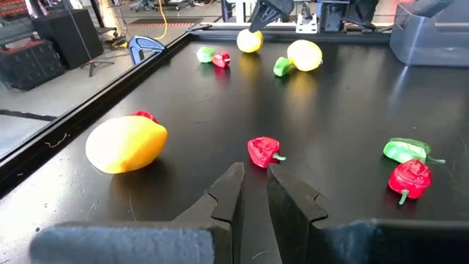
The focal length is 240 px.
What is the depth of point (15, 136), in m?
1.807
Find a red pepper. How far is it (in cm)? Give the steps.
Location: (262, 146)
Edges: (251, 156), (279, 145)
Size in the image = sqrt((279 - 251)**2 + (156 - 145)**2) = 30 px
True size ~ 3.2 cm
Distance = focal length * true size / size in the image = 240 * 3.2 / 30 = 25.6 cm
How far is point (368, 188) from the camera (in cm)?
22.1
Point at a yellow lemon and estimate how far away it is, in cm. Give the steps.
Location: (126, 141)
Edges: (122, 117), (131, 170)
Size in the image = sqrt((131 - 122)**2 + (170 - 117)**2) = 54 px
True size ~ 5.5 cm
Distance = focal length * true size / size in the image = 240 * 5.5 / 54 = 24.4 cm
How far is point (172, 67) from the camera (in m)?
0.490
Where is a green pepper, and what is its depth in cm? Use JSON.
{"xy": [403, 149], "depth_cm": 23.6}
